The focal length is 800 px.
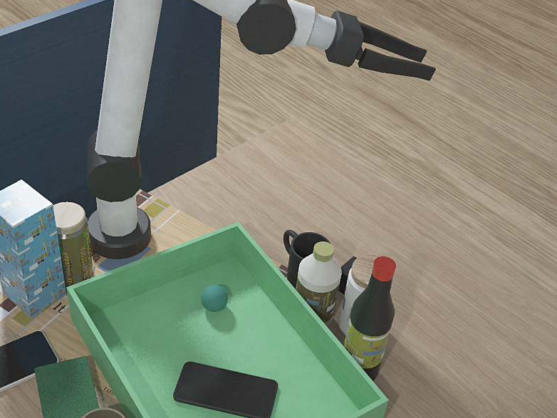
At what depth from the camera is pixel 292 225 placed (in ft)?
4.756

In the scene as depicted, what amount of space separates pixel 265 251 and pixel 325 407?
0.327 m

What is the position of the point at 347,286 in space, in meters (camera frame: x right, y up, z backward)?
(0.105, -0.117, -1.212)

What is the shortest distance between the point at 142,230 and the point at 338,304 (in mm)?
352

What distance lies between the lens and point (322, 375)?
3.970 feet

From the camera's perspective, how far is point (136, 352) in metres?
1.213

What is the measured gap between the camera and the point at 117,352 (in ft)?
3.974

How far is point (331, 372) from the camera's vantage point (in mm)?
1207

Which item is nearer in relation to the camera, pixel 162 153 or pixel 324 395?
pixel 324 395

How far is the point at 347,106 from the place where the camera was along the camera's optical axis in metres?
2.901

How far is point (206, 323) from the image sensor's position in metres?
1.265

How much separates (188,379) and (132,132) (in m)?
0.377

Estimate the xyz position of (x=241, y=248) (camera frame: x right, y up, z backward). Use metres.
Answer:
(-0.061, -0.067, -1.343)

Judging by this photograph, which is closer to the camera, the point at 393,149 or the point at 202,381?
the point at 202,381

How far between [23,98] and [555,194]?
5.909 ft

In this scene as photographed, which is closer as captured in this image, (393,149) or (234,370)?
(234,370)

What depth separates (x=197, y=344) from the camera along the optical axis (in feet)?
4.048

